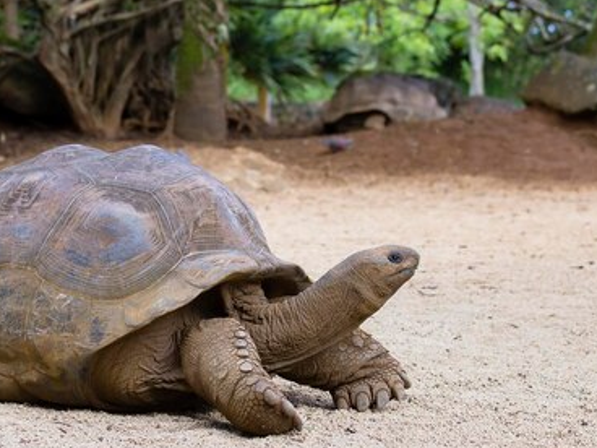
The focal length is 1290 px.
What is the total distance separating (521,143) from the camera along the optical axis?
12.4 m

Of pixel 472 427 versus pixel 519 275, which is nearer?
pixel 472 427

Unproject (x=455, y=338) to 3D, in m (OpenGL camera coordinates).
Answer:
(0.60, -0.44, -4.97)

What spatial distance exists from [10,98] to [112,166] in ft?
33.9

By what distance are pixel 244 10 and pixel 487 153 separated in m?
4.91

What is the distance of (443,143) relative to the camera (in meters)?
12.5

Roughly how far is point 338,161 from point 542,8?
14.0 ft

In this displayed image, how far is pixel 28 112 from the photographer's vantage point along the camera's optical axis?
45.9 ft

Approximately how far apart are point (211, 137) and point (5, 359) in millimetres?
9409

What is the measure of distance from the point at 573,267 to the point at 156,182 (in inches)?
139

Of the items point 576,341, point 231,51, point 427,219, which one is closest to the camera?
point 576,341

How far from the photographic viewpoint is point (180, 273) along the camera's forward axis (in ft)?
11.7

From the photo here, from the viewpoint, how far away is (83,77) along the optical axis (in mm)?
13688

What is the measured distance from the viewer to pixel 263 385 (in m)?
3.37

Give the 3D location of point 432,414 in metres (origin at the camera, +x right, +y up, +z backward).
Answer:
(0.38, -0.55, -3.73)

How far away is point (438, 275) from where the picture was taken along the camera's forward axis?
6.60 metres

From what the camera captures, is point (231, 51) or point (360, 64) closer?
point (231, 51)

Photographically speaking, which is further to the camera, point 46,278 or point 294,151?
point 294,151

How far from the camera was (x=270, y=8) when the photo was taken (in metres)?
16.2

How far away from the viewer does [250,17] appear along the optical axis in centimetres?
1598

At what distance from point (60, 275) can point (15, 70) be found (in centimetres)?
1063

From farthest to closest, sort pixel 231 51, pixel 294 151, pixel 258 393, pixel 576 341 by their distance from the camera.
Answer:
pixel 231 51
pixel 294 151
pixel 576 341
pixel 258 393

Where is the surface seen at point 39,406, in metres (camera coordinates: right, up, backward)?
(-0.76, -0.54, -3.77)
